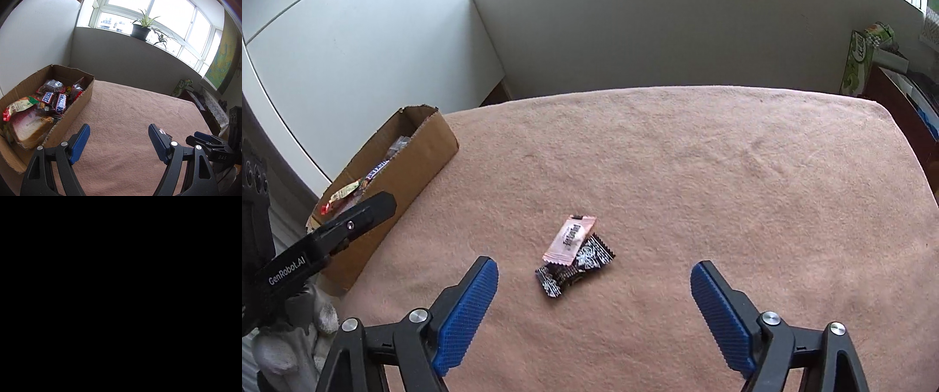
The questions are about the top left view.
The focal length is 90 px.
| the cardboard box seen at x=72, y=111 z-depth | 14.9 centimeters |
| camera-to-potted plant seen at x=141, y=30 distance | 53.9 centimeters |
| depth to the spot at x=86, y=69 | 70.2 centimeters |
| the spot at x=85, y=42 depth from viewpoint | 56.1 centimeters |
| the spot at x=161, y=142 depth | 7.4 centimeters |
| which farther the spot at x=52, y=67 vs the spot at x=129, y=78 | the spot at x=129, y=78 |
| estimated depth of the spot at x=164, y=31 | 108.8 centimeters |
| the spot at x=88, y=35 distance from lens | 52.9 centimeters |
